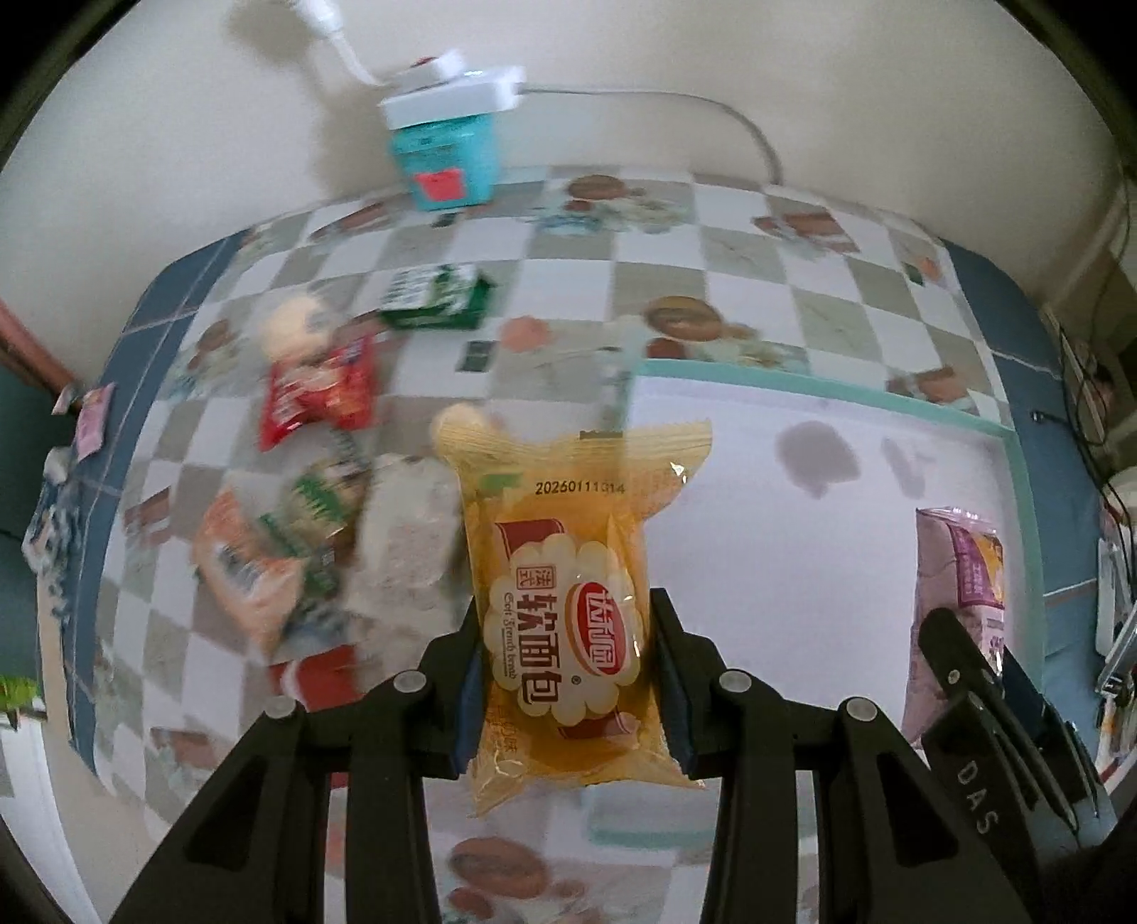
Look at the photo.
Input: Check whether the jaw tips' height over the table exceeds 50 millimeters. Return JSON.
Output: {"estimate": true}
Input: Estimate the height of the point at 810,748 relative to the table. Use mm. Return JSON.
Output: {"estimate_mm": 133}
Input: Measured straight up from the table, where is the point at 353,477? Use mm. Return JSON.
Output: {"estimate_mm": 18}
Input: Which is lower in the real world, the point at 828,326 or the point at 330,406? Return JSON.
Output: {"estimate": "point at 828,326"}
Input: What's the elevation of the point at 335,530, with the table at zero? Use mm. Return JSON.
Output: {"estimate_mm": 20}
